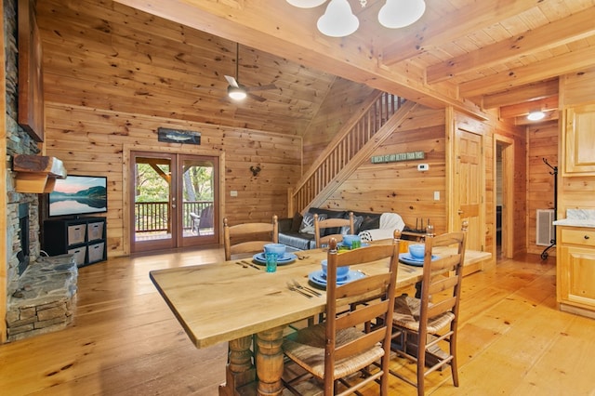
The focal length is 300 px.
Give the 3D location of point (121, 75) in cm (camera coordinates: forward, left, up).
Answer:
(511, 299, 207)

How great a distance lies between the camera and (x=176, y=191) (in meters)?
6.33

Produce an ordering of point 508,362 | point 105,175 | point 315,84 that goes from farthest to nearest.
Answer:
point 315,84 → point 105,175 → point 508,362

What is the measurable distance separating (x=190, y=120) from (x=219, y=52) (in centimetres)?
169

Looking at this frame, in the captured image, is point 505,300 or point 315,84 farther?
point 315,84

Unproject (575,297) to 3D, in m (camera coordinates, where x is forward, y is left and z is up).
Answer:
(3.01, -2.77, -0.99)

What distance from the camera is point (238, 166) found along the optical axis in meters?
7.04

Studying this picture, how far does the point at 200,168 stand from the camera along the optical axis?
21.8 feet

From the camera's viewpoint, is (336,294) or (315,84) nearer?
(336,294)

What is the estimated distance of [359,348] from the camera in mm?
1371

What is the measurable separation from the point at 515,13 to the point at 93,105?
613 centimetres

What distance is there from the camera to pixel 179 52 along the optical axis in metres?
5.04

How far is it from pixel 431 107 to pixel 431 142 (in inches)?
19.2

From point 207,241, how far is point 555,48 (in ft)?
21.2

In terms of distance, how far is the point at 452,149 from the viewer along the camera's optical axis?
4.12 m

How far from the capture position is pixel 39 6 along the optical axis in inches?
156

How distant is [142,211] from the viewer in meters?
6.07

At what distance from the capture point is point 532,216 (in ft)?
19.3

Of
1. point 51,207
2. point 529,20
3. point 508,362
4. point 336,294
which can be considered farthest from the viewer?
point 51,207

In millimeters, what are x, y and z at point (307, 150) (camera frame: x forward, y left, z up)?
(7875, -255, 1252)

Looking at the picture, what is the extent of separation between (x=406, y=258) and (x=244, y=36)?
198cm

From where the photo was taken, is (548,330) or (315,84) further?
(315,84)

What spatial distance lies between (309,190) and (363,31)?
4.14 m
